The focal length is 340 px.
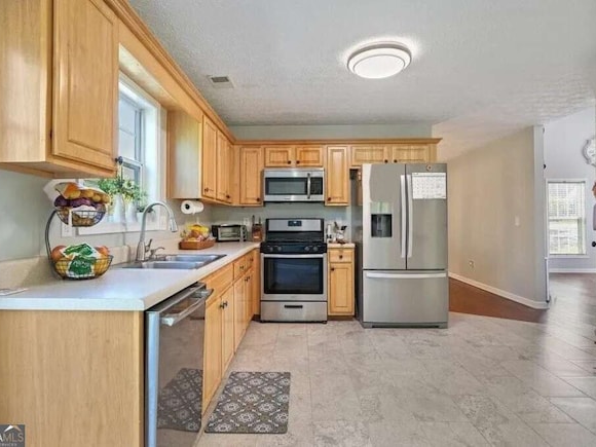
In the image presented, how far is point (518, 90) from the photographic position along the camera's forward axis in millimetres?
3441

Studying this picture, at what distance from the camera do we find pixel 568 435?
188 centimetres

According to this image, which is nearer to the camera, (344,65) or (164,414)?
(164,414)

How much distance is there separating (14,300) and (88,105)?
2.56ft

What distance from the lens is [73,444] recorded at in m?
1.14

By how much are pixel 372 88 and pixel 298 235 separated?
1.90 meters

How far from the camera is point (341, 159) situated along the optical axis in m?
4.24

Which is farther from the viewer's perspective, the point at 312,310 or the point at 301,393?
the point at 312,310

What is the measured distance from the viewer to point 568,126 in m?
7.42

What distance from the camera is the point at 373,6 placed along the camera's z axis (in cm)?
206

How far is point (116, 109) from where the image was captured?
1559mm

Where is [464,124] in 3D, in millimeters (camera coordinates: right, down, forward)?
(2199, -1302, 4585)

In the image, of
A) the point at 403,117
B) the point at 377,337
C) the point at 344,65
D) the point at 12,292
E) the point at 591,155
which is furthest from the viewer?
the point at 591,155

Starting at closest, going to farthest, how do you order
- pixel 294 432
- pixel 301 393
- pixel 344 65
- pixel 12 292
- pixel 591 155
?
pixel 12 292 → pixel 294 432 → pixel 301 393 → pixel 344 65 → pixel 591 155

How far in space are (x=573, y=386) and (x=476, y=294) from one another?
306cm

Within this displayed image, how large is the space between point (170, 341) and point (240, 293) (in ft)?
5.64

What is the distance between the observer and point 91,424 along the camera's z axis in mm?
1141

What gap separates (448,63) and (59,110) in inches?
109

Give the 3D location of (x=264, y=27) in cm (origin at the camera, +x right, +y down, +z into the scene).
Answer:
(-22, -130, 226)

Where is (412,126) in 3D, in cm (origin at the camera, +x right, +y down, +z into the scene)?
(147, -124, 444)

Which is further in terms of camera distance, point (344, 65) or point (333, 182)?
point (333, 182)

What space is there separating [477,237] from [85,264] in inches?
238

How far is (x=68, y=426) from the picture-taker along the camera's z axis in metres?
1.14
